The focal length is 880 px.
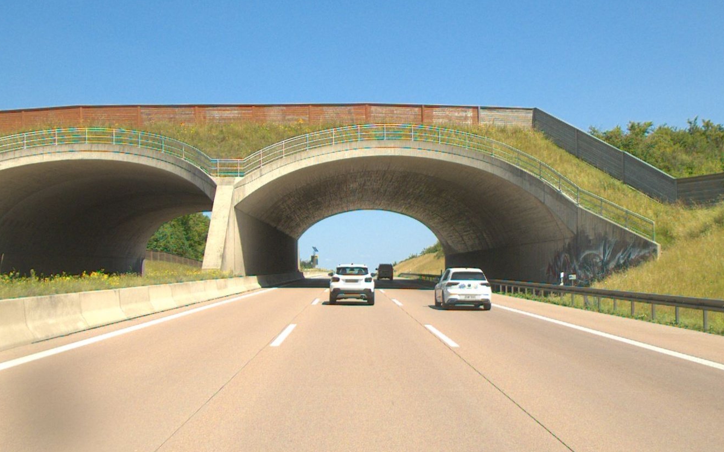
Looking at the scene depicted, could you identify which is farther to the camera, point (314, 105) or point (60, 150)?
point (314, 105)

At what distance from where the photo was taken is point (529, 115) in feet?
207

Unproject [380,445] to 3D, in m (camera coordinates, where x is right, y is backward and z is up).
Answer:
(0.16, -7.53, -1.80)

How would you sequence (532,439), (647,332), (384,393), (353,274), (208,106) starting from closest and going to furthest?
(532,439)
(384,393)
(647,332)
(353,274)
(208,106)

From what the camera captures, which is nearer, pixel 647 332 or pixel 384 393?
pixel 384 393

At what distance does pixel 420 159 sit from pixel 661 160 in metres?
15.7

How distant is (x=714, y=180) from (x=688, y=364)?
39.6 meters

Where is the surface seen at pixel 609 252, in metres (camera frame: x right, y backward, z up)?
(13.81, -49.00, -1.39)

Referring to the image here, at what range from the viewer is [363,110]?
63.0 meters

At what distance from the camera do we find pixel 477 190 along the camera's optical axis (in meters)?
66.1

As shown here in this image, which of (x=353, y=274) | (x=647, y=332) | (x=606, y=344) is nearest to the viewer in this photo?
(x=606, y=344)

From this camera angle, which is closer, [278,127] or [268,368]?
[268,368]

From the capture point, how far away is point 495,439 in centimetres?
787

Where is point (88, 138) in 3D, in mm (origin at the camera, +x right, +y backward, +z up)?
(-18215, -59275, 5565)

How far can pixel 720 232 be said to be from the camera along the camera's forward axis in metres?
42.1

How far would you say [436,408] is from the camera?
31.7ft

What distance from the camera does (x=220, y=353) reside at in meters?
15.2

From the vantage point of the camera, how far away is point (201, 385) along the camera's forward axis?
444 inches

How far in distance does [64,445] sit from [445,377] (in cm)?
606

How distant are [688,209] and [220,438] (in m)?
48.7

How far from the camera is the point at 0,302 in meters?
15.8

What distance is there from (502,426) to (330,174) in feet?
188

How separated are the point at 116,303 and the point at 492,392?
15.0m
